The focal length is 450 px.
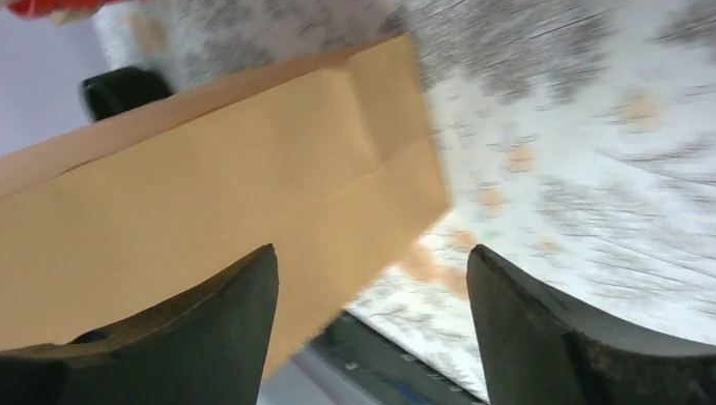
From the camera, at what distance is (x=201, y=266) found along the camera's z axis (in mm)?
182

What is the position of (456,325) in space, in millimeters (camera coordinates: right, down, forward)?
(75, 94, 340)

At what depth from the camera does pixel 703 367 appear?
1.67 inches

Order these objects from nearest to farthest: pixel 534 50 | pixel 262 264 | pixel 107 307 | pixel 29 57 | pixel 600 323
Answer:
1. pixel 600 323
2. pixel 262 264
3. pixel 107 307
4. pixel 534 50
5. pixel 29 57

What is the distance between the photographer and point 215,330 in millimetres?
95

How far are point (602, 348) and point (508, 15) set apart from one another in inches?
7.09

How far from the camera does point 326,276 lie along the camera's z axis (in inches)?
8.88

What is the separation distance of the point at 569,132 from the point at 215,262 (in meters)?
0.17

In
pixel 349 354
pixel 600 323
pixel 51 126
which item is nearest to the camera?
pixel 600 323

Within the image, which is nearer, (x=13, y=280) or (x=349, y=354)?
(x=13, y=280)

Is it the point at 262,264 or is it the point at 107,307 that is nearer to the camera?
the point at 262,264

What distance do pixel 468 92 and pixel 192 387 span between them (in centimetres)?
20.0

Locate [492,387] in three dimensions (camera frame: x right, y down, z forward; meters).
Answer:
(0.036, 0.050, 0.119)

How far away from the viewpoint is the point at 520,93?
218 mm

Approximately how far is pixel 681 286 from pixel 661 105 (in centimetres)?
9.2

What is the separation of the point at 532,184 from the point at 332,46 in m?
0.15

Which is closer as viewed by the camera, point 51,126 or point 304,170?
point 304,170

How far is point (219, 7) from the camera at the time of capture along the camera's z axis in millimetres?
345

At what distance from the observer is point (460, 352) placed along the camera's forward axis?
0.35 meters

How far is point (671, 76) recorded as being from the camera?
17.2 cm

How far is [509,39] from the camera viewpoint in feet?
0.69

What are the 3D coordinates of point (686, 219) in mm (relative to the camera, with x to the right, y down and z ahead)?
(147, 7, 194)
